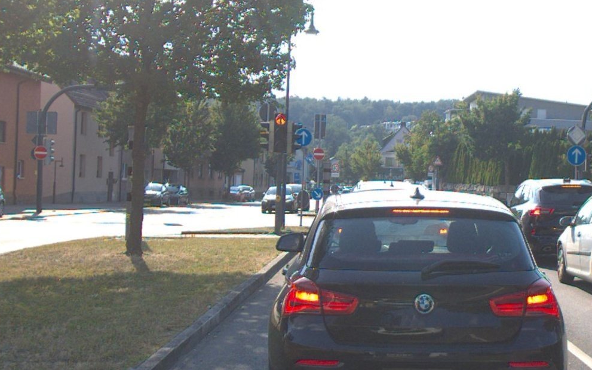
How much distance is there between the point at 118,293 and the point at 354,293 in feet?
25.0

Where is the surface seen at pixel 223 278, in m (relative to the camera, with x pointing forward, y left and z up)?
(13.98, 1.02, -1.28)

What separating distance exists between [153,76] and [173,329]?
7444 mm

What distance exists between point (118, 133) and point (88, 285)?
49.5 metres

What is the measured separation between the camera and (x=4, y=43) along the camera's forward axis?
289 inches

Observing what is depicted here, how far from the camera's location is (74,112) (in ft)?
205

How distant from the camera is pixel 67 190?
62.6 metres

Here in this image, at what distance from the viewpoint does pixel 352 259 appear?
205 inches

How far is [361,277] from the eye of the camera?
5.13m

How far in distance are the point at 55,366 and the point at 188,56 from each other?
902 cm

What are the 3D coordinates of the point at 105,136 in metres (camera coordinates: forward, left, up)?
(63.59, 12.22, 2.97)

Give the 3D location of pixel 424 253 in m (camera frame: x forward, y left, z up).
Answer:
(5.60, -0.75, -0.38)

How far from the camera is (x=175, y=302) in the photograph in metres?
11.3

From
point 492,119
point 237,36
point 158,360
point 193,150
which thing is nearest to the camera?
point 158,360

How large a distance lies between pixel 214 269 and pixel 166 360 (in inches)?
305

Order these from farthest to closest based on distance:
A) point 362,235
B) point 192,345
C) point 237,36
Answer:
point 237,36 > point 192,345 > point 362,235

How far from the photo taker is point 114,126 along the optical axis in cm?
6259

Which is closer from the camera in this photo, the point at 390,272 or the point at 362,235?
the point at 390,272

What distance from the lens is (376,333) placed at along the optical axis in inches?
201

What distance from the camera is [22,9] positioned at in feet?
22.2

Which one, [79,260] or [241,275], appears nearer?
[241,275]

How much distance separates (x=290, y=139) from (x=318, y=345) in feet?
79.4

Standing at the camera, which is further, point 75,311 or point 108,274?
point 108,274
